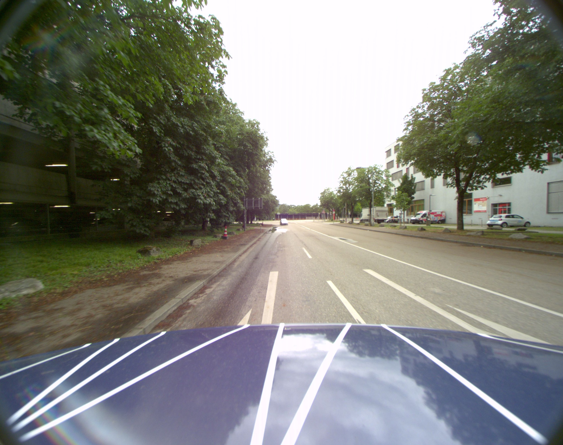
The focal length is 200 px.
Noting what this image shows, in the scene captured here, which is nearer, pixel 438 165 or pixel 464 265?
pixel 464 265

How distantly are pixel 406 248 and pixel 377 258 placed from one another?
11.8ft

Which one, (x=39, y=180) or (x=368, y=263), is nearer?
(x=368, y=263)

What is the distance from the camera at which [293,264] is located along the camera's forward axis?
303 inches

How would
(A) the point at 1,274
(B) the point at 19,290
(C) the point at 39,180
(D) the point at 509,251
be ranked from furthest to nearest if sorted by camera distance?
(C) the point at 39,180 → (D) the point at 509,251 → (A) the point at 1,274 → (B) the point at 19,290

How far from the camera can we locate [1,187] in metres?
8.18

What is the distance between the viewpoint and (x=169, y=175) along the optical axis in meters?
8.80

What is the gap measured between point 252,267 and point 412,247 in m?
9.30

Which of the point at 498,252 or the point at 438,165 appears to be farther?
the point at 438,165

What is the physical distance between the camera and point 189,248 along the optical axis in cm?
1005

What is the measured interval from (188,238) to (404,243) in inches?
578

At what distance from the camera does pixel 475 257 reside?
8270mm

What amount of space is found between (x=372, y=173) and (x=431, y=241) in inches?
801

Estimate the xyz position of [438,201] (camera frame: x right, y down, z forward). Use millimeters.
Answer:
(29262, -4345, 37160)

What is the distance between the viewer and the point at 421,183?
41817 millimetres

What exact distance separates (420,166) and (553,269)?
34.7ft

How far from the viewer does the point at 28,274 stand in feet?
15.7

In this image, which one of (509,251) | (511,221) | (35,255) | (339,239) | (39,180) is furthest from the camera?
(511,221)

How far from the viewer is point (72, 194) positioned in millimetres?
10898

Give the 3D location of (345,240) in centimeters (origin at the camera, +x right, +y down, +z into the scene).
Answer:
(484, 121, 1520)

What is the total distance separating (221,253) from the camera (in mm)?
9331

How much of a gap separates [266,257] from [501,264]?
8648 millimetres

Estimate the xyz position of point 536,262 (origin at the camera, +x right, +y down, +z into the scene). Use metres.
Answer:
(9.25, 1.36, 7.20)
